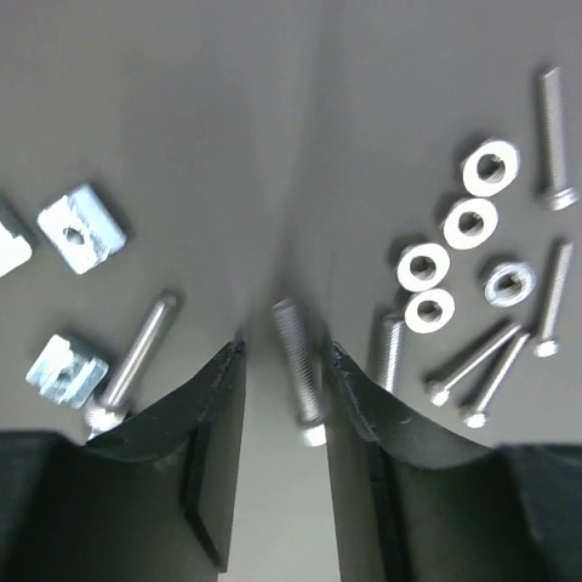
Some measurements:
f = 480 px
x, y, z in cm of the longer screw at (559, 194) relative to the camera (x right, y down, z forward)? -> (7.6, -2.6, 12.7)
position of the square nut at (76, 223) wrt camera, x right, y down, z forward, units cm? -> (-5.5, -1.8, 12.8)
